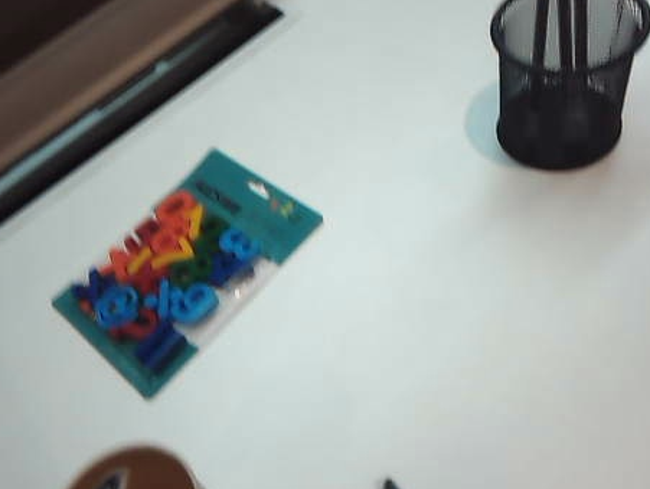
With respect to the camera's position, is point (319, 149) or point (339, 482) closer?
point (339, 482)

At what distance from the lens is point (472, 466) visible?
364mm

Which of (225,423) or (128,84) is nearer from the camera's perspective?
(225,423)

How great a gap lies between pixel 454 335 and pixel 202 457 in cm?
17.3

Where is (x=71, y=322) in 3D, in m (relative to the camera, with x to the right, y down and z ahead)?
(-0.186, 0.057, 0.478)

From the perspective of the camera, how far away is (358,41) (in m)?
0.576

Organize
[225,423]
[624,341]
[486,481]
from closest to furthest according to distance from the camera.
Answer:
[486,481]
[624,341]
[225,423]

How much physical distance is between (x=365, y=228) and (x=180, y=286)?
13.7 centimetres

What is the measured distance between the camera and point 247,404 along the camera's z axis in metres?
0.414

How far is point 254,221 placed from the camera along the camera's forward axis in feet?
1.612

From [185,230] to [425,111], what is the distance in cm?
20.7

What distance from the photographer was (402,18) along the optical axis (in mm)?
580

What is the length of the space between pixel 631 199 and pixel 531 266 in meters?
0.080

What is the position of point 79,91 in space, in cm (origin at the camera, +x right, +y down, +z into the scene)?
(-23.5, -14.7, 62.6)

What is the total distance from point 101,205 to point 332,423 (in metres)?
0.277

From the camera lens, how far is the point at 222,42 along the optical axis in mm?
620

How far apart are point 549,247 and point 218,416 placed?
0.238 metres

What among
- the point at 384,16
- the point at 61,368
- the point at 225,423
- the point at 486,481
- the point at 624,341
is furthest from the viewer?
the point at 384,16

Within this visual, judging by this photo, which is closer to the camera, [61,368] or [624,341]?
[624,341]

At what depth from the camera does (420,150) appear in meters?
0.493

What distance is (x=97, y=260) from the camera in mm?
508

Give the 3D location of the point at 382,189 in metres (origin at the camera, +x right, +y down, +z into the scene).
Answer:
(0.042, -0.040, 0.482)

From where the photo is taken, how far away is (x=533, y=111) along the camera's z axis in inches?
16.55
